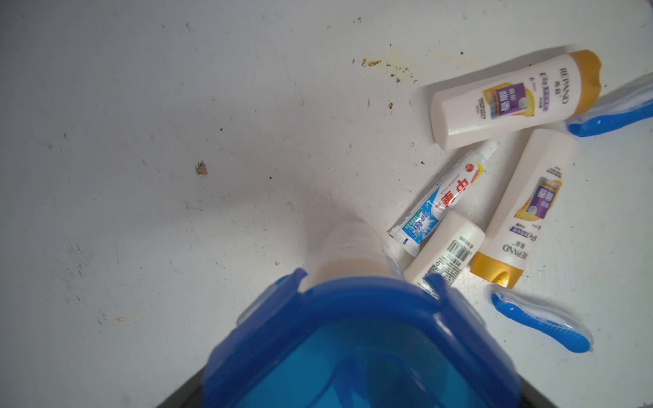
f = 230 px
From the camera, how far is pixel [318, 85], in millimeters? Approximately 182 millimeters.
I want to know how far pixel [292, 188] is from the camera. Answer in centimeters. Approximately 19.4 centimeters.
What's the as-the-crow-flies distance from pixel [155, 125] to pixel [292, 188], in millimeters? Approximately 121 millimeters.
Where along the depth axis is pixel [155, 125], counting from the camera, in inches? Approximately 7.3 inches.
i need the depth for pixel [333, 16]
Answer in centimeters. Approximately 17.5 centimeters.
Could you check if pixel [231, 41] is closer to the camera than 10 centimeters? No.
